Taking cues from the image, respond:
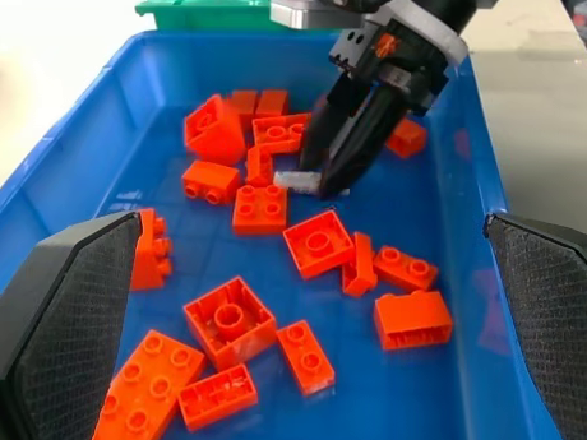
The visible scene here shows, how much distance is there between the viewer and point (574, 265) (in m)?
0.076

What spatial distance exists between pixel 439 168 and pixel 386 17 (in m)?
0.097

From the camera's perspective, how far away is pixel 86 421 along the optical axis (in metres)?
0.073

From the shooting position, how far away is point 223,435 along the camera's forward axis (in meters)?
0.205

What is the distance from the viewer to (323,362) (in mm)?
217

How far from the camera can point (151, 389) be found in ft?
0.677

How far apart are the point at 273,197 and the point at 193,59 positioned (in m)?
0.136

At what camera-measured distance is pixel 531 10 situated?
0.499 m

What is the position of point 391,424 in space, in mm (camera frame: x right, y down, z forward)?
(39, 82, 207)

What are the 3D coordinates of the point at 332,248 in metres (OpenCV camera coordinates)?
(0.019, 0.014, 0.256)

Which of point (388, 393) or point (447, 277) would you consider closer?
point (388, 393)

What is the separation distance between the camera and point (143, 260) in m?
0.241

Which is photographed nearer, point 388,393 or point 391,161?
point 388,393

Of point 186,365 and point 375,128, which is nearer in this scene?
point 186,365

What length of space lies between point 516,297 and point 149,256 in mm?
184

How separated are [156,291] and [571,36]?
1.411 ft

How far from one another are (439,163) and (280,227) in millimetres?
105

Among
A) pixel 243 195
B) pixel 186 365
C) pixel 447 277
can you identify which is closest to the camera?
pixel 186 365

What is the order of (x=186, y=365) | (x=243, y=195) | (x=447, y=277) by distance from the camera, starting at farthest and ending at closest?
(x=243, y=195), (x=447, y=277), (x=186, y=365)

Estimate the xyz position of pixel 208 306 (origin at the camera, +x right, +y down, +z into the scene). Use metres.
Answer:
(-0.039, 0.039, 0.229)

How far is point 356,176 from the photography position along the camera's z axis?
27.7cm

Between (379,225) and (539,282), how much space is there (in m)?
0.195

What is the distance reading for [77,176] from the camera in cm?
27.4
